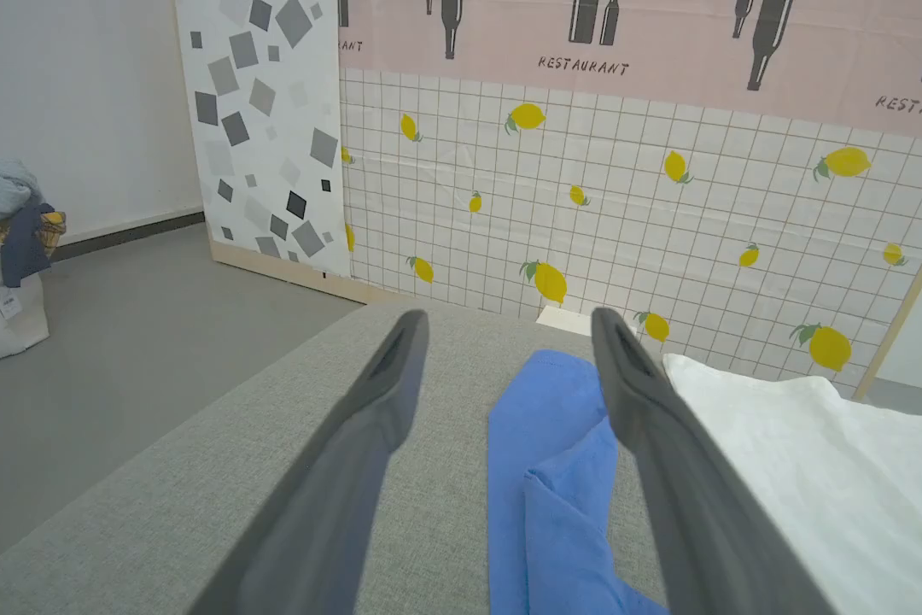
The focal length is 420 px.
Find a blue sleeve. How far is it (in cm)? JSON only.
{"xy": [545, 461], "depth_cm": 29.4}
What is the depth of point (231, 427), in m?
0.307
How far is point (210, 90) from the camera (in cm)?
115.2
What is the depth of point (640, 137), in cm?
83.5
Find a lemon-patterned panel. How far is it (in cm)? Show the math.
Location: (631, 213)
Edge pixels: (344, 183), (917, 272)
Apparent span = sqrt((917 - 344)^2 + (272 - 183)^2) = 580 px
True span ≈ 126.7 cm
Distance = focal length * true span / apparent span = 420 * 126.7 / 580 = 91.7 cm
